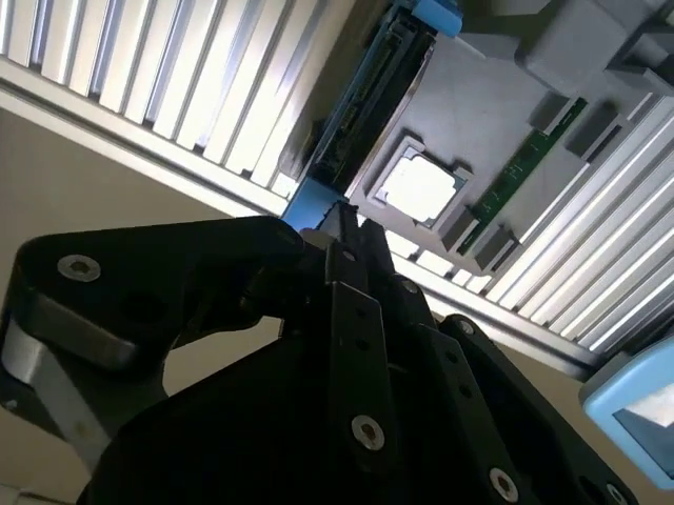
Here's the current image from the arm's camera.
Need to know the nearer one: the surface at 370,202 or the surface at 520,387.
[a] the surface at 370,202
[b] the surface at 520,387
=> [b]
The surface at 452,274 is how far from the camera?
[a] 0.38 m
[b] 0.82 m
=> [a]
Straight-line distance, the surface at 520,387 to the surface at 387,208?
[a] 0.25 m
[b] 0.15 m
=> [a]
Straight-line distance, the surface at 470,196 to the surface at 370,202?
[a] 0.14 m
[b] 0.08 m
[c] 0.04 m
[d] 0.25 m
=> [b]
